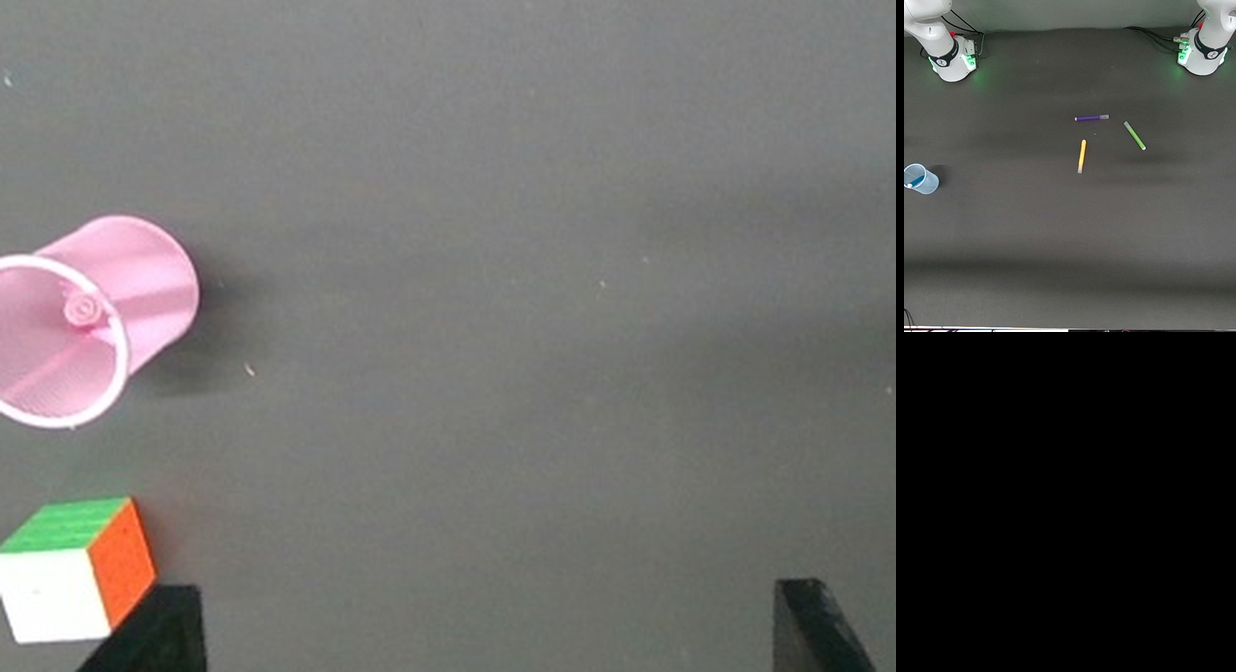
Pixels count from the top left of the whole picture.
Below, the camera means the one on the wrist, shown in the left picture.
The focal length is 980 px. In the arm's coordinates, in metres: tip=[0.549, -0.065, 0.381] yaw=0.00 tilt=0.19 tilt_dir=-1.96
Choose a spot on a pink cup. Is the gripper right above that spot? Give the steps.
Pink cup: at (119, 303)
Where the gripper would land: (586, 203)
Error right in the picture ~ -0.227 m
Error up in the picture ~ -0.033 m
Picture right, in the arm's axes = (cos(yaw), sin(yaw)) = (cos(0.00), sin(0.00)) = (1.000, 0.000)
Picture up, in the arm's axes = (-sin(yaw), cos(yaw)) = (0.000, 1.000)
Move = error right * picture right + error up * picture up = -0.227 * (1.000, 0.000) + (-0.033) * (0.000, 1.000) = (-0.227, -0.033) m
Target = tip + move = (0.549, -0.065) + (-0.227, -0.033) = (0.322, -0.098) m
Length of the move = sqrt((-0.227)**2 + (-0.033)**2) = 0.229 m
Lined up (within 0.02 m)? 0.229 >= 0.02, so no
